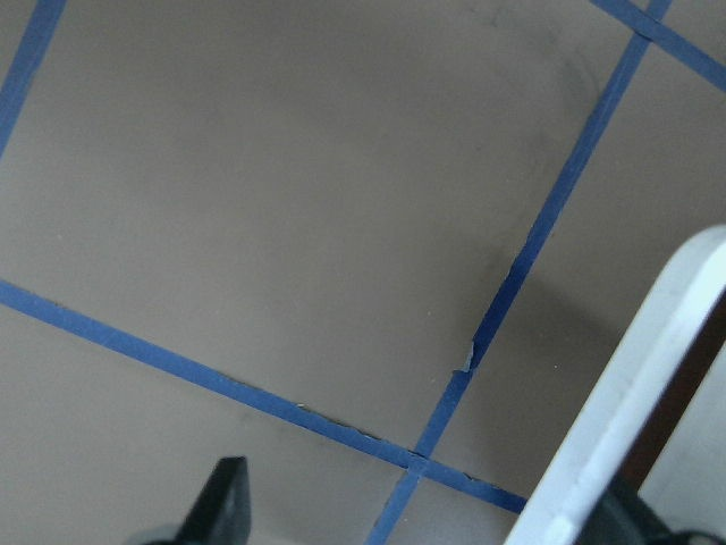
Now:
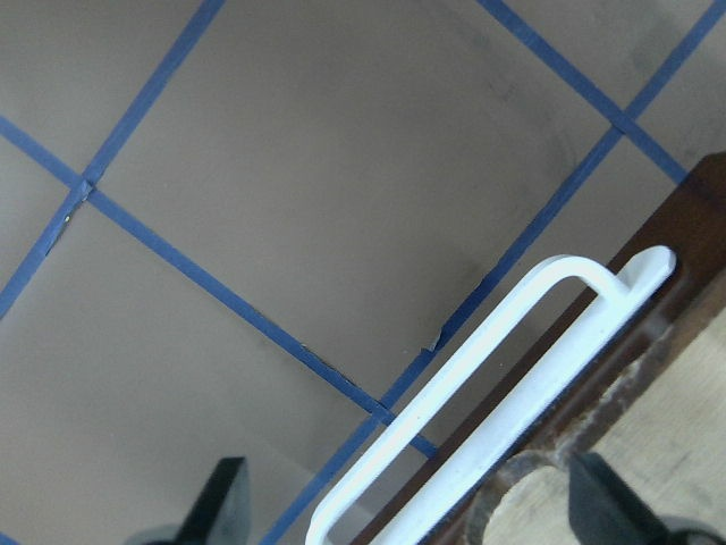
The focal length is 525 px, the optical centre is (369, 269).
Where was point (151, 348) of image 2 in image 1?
[97, 458]
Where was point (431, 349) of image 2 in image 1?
[465, 369]
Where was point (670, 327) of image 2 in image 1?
out of view
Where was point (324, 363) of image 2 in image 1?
[333, 421]
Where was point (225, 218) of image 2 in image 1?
[155, 263]
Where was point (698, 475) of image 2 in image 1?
out of view
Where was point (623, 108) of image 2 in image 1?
[644, 8]
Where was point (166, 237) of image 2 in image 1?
[79, 308]
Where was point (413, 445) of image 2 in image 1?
[467, 493]
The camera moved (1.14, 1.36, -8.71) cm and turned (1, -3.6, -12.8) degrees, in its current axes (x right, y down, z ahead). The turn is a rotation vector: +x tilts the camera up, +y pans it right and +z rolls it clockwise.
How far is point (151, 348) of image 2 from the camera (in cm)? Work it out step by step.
Same point in image 1: (97, 458)
Lens distortion: small
With the camera's turn undone = (97, 458) rotated by (-1, 3.6, 12.8) degrees = (101, 402)
Shift in y = 402 - 348 = 54 px
Pixels from centre = 402 - 269 = 133 px
Depth = (focal length · move down - pixels from centre · move ahead) / shift = (525 · 1.36 - 133 · (-8.71)) / 54 = (714 - (-1158.43)) / 54 = 1872.43 / 54 = 34.7 cm
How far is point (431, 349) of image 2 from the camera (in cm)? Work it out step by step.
Same point in image 1: (465, 369)
Lens distortion: small
With the camera's turn undone = (465, 369) rotated by (-1, 3.6, 12.8) degrees = (474, 403)
Shift in y = 403 - 349 = 54 px
Pixels from centre = 403 - 269 = 134 px
Depth = (focal length · move down - pixels from centre · move ahead) / shift = (525 · 1.36 - 134 · (-8.71)) / 54 = (714 - (-1167.14)) / 54 = 1881.14 / 54 = 34.8 cm
